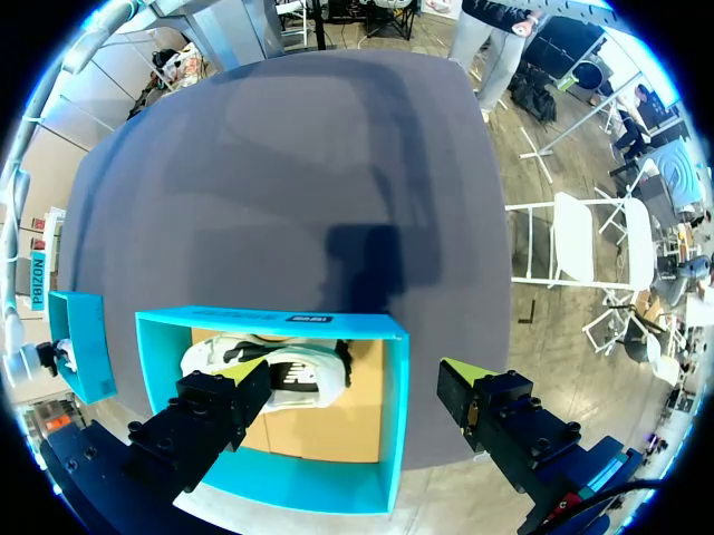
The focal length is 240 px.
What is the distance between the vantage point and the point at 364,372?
353mm

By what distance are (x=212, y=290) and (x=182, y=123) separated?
0.467 m

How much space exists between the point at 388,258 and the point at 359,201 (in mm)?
105

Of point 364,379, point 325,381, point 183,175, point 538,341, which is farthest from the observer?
point 538,341

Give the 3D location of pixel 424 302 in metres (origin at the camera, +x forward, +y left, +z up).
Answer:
(0.364, -0.110, -0.047)

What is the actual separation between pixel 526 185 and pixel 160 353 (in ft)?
6.063

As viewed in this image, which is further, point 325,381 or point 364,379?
point 364,379

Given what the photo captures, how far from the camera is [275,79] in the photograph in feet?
1.303

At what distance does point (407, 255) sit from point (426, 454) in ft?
1.273

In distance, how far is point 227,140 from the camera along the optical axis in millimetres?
387

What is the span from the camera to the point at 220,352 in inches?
11.68

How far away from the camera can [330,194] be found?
14.81 inches

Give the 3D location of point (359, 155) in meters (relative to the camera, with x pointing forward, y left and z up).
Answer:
(0.381, -0.008, 0.208)

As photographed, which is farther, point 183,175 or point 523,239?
point 523,239

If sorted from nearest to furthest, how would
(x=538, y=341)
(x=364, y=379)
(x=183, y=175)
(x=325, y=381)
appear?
(x=325, y=381) → (x=364, y=379) → (x=183, y=175) → (x=538, y=341)

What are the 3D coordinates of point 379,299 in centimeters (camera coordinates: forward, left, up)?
(36.5, -3.8, -4.1)

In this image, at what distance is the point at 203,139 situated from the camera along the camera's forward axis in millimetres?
389

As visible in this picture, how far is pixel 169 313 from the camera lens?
248 mm

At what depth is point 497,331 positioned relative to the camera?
36.1 cm

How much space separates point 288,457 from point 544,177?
6.601 feet

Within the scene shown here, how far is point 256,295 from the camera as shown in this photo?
0.366 meters

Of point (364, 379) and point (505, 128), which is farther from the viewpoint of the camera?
point (505, 128)

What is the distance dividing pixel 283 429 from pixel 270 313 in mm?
225
